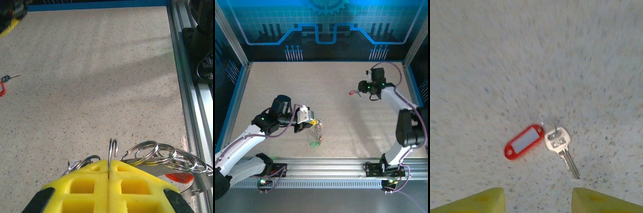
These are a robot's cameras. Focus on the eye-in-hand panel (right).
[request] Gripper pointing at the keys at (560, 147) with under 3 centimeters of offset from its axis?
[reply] Nope.
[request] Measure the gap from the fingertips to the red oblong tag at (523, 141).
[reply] 0.13 meters.
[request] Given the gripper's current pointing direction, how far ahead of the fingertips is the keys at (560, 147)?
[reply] 0.11 meters.
